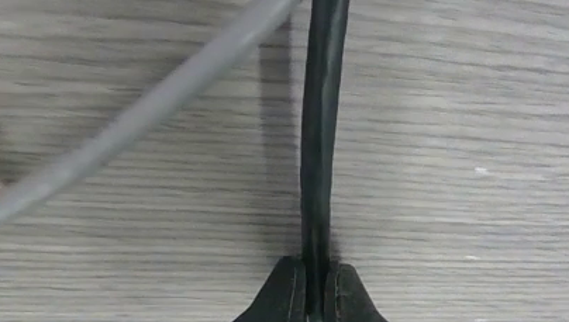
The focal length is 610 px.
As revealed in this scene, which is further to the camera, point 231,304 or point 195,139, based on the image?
point 231,304

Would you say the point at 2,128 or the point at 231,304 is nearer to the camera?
the point at 2,128

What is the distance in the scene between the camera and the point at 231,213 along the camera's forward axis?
14.0 centimetres

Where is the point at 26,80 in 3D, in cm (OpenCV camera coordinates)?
(-4.9, -1.5, 12.1)

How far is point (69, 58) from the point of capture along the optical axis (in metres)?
0.12

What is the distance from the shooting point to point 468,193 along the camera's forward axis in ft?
0.48

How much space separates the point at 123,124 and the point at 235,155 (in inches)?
0.96

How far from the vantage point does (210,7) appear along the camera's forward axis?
11.9 centimetres

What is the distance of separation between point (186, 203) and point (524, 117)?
0.08m

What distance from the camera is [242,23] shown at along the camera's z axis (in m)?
0.12

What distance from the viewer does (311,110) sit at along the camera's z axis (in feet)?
0.40

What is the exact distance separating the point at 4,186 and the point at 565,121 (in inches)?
4.93

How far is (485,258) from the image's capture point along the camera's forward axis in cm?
15.6

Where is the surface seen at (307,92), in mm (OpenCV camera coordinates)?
(5, -13, 121)

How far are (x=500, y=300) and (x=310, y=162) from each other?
7.5 centimetres

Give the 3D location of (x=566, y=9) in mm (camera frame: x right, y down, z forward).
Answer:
(60, -32, 128)

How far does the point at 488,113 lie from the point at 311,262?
53 millimetres

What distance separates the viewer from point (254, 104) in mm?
129

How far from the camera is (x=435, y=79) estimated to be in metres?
0.13
